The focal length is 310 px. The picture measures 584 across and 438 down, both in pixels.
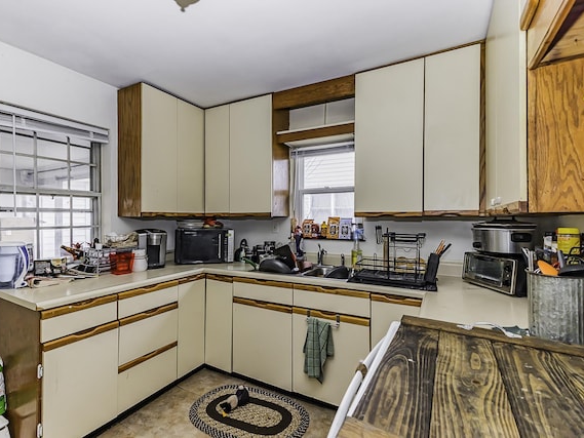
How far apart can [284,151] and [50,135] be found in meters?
1.85

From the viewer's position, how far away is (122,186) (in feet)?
8.47

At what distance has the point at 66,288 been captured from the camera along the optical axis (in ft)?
6.05

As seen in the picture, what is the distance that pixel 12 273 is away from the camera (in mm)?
1835

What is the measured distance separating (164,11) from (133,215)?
1539 millimetres

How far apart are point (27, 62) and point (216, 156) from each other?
149 centimetres

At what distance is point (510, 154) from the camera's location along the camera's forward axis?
3.96 feet

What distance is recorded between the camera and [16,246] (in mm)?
1808

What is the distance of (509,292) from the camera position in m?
1.74

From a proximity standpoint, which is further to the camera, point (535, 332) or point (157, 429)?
point (157, 429)

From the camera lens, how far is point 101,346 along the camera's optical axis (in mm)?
1831

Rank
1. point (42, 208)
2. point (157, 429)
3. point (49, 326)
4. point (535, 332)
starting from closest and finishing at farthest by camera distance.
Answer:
point (535, 332), point (49, 326), point (157, 429), point (42, 208)

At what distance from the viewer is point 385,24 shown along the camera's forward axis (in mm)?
1812

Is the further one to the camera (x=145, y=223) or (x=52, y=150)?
(x=145, y=223)

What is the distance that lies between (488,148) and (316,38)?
3.98 ft

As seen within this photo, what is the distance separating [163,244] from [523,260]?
8.19ft

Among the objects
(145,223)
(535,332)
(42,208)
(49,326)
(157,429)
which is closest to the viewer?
(535,332)

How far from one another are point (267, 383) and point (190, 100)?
8.27ft

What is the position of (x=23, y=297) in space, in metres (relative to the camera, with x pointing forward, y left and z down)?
(1.64, 1.45, 0.42)

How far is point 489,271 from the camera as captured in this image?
6.30 feet

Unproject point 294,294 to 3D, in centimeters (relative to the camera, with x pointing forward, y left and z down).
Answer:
(224, -1, 54)

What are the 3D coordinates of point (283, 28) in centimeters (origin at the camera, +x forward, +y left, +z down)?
(182, 5, -111)

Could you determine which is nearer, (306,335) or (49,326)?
(49,326)
